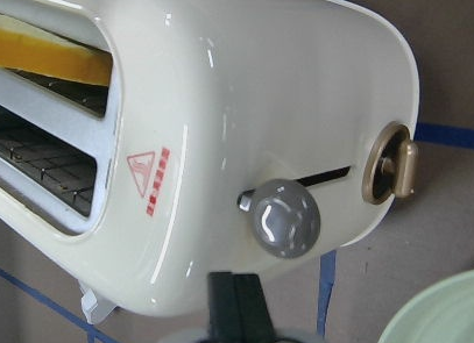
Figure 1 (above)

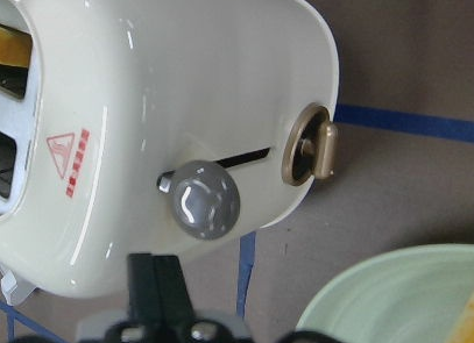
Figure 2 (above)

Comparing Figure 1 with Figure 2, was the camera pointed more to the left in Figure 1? yes
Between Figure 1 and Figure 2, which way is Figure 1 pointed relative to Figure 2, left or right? left
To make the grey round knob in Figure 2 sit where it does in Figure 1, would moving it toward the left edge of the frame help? no
